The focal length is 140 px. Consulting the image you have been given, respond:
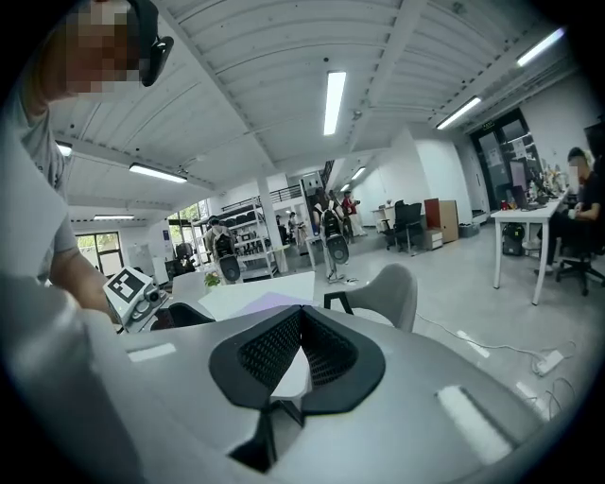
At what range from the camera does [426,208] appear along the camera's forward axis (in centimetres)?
260.7

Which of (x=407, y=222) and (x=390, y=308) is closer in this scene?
(x=390, y=308)

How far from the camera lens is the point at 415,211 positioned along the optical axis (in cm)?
242.5

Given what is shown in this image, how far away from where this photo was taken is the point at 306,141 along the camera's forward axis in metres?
2.900

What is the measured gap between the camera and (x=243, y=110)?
1.597 meters

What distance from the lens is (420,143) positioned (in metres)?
2.371

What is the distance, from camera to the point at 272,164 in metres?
3.258

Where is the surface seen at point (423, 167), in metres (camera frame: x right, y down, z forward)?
(2.619, -1.499, 2.421)

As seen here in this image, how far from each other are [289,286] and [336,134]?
3.421 meters

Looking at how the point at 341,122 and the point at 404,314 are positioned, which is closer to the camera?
the point at 404,314

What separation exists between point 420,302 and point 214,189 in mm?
5065

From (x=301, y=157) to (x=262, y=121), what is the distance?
65.77 inches

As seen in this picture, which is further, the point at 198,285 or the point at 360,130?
the point at 360,130

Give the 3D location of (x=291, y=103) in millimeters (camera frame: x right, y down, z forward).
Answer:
(-187, -2025, 1713)

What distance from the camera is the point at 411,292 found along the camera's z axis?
390mm

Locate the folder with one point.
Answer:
[267,303]

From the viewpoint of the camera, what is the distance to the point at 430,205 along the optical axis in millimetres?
2479

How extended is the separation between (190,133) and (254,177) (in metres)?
2.048
